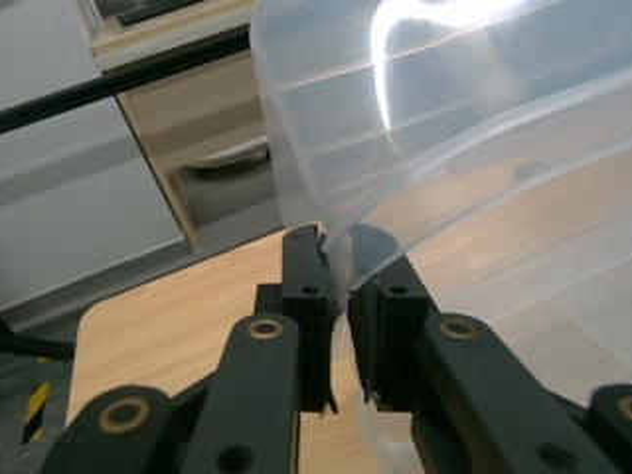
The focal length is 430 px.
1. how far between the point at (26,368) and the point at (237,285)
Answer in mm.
I'd say 1187mm.
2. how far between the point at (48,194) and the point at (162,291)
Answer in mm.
I'd say 1032mm.
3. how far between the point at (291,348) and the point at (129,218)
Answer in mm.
I'd say 1464mm.
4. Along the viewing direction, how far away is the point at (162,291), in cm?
The point at (162,291) sits about 47.5cm away.
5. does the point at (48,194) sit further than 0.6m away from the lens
Yes
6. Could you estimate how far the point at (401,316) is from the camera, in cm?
That's 8.0cm.
